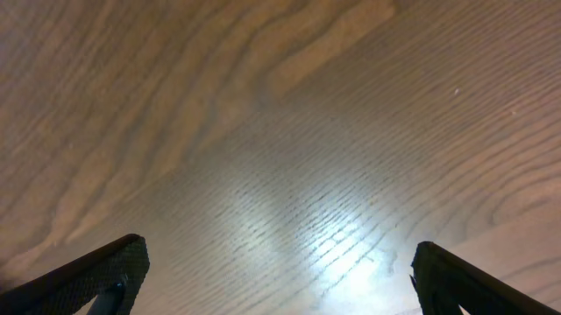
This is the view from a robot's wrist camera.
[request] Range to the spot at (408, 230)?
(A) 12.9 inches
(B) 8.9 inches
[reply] B
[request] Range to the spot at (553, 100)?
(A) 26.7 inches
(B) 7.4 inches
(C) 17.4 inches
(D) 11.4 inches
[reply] B
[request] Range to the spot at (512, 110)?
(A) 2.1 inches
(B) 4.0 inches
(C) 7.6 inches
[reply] C
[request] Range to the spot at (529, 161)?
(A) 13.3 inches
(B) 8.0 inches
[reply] B
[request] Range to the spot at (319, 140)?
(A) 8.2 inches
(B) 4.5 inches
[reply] A
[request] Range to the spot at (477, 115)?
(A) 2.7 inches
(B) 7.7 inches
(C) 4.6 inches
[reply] B
